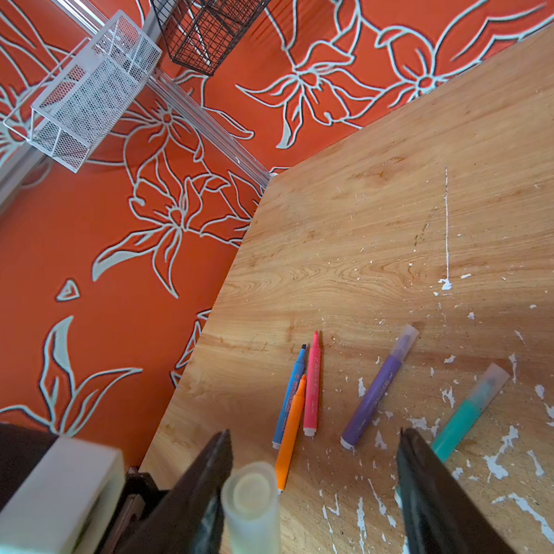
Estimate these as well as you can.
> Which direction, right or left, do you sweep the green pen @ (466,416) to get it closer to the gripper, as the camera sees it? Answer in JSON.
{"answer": "left"}
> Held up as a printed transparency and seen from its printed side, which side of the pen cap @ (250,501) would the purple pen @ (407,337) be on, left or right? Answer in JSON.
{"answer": "right"}
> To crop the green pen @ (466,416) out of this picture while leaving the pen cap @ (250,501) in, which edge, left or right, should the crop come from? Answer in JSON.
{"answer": "right"}
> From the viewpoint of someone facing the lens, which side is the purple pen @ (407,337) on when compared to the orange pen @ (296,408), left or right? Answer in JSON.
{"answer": "left"}
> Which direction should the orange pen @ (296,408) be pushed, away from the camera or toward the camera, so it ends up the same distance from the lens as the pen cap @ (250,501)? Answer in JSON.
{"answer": "toward the camera"}
